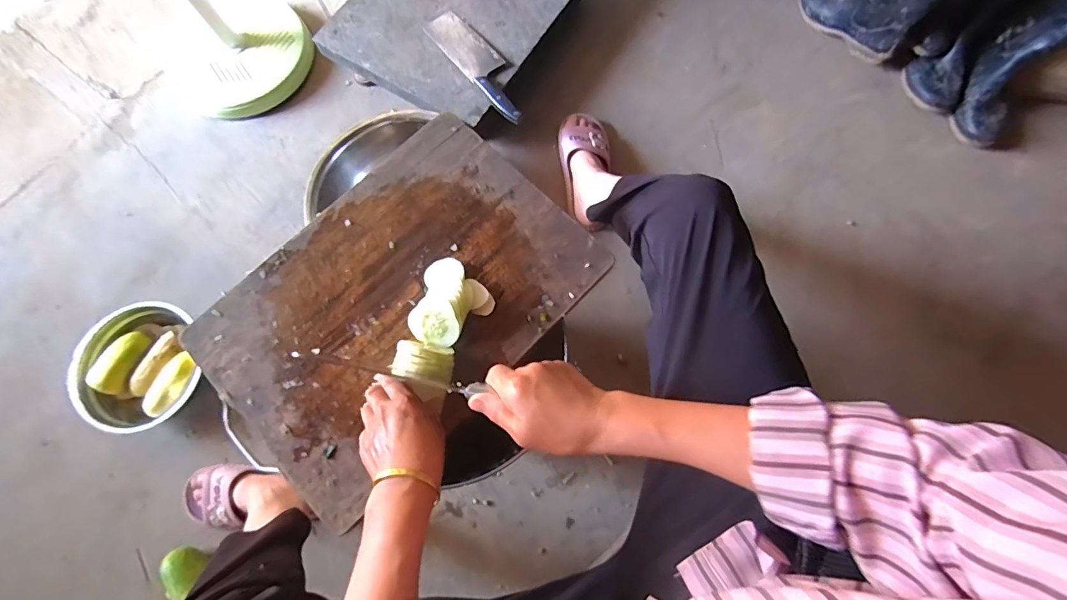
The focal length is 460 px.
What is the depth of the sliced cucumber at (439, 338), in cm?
51.9
